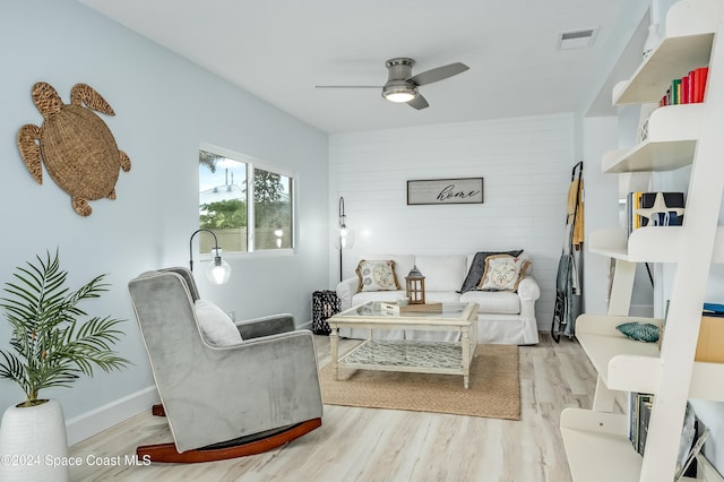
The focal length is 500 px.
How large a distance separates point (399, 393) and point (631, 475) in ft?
6.36

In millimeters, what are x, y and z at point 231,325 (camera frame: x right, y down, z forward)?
(-684, 441, 2613)

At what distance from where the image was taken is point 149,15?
3.09m

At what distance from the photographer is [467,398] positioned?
3.38 m

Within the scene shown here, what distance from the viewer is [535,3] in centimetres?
302

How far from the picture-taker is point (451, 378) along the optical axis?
153 inches

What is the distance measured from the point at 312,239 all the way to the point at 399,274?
3.76 ft

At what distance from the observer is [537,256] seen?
586 cm

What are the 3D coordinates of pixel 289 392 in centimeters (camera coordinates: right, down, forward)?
(-38, 78, 259)

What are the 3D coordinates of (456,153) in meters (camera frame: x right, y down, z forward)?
(1.17, -1.08, 6.17)

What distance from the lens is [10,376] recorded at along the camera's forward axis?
220 centimetres

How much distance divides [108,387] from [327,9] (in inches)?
105

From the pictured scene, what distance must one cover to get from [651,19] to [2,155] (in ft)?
11.0

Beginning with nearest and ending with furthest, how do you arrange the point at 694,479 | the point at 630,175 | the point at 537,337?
the point at 694,479 < the point at 630,175 < the point at 537,337

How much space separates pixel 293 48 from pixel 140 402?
267 cm

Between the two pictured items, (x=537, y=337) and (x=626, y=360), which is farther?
(x=537, y=337)

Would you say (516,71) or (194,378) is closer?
(194,378)

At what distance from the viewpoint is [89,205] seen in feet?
9.70

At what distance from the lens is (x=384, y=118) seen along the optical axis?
5.82 metres

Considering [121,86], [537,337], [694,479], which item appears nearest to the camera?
[694,479]

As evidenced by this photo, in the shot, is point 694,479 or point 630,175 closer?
point 694,479

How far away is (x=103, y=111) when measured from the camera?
305 centimetres

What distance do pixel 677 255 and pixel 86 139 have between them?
2.97 m
